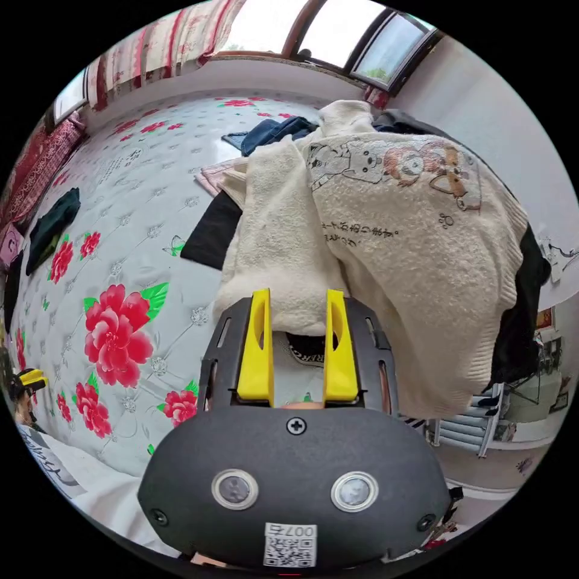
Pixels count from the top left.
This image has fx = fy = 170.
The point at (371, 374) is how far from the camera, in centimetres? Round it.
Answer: Around 6 centimetres.
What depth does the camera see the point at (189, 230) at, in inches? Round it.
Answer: Around 11 inches.
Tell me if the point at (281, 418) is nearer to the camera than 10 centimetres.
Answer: Yes.
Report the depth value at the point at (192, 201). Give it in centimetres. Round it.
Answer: Around 31 centimetres.
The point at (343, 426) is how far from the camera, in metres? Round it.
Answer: Around 0.04 metres.
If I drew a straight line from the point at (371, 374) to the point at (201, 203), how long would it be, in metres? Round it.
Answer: Around 0.42 metres.
